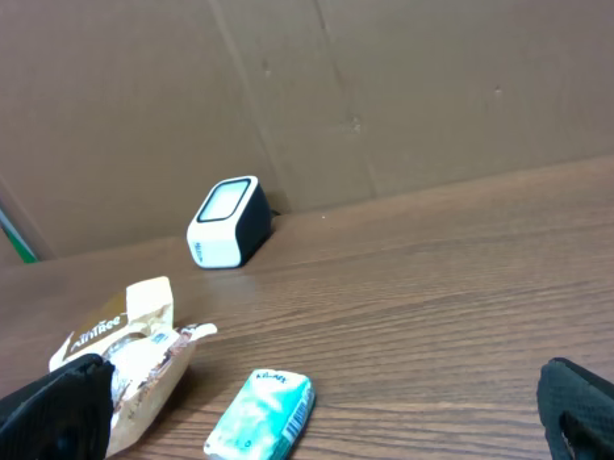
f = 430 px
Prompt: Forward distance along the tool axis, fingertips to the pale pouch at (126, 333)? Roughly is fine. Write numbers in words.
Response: twenty-five centimetres

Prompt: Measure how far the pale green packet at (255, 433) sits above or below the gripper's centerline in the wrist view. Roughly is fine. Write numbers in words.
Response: eighteen centimetres down

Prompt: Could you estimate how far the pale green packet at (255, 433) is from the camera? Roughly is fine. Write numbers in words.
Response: twenty-nine centimetres

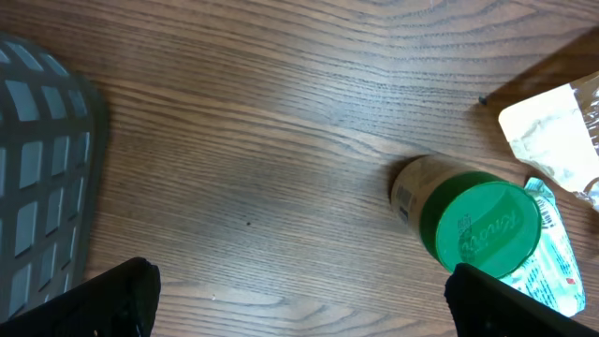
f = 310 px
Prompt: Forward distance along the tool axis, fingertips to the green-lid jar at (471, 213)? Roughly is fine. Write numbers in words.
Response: eight centimetres

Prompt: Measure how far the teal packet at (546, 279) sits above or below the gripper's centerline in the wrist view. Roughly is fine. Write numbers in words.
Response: twelve centimetres down

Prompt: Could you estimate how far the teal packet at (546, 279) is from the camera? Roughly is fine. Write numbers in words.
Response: twenty-five centimetres

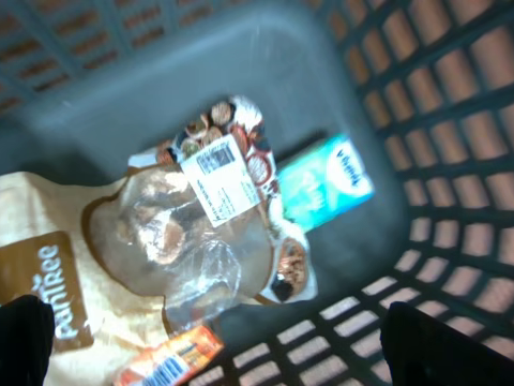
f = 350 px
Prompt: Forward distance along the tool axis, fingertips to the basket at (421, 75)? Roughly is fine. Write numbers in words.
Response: fourteen centimetres

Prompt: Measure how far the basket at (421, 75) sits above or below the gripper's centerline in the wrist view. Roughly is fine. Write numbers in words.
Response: five centimetres up

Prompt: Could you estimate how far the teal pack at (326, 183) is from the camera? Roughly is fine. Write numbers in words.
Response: twenty-five centimetres

